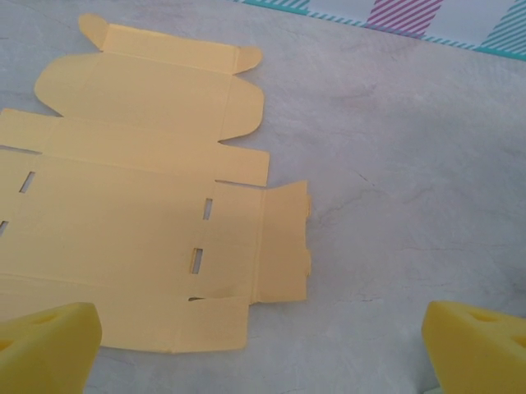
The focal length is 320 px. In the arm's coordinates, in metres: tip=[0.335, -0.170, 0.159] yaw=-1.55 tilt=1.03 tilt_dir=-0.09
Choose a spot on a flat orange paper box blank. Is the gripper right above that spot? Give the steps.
Flat orange paper box blank: pixel (139, 205)
Spot straight below the gripper: (222, 366)
Gap right in the picture ≈ -0.073 m
Gap up in the picture ≈ 0.116 m
Picture right, in the arm's axes = (cos(yaw), sin(yaw)) = (cos(-1.55), sin(-1.55)) = (0.021, -1.000)
Picture up, in the arm's axes = (-sin(yaw), cos(yaw)) = (1.000, 0.021)
Move = gap right * picture right + gap up * picture up = -0.073 * (0.021, -1.000) + 0.116 * (1.000, 0.021) = (0.114, 0.075) m
Target = tip + move = (0.335, -0.170) + (0.114, 0.075) = (0.449, -0.095) m
Distance to move = sqrt(0.114^2 + 0.075^2) = 0.136 m
Lined up (within 0.02 m)? 0.136 >= 0.02, so no
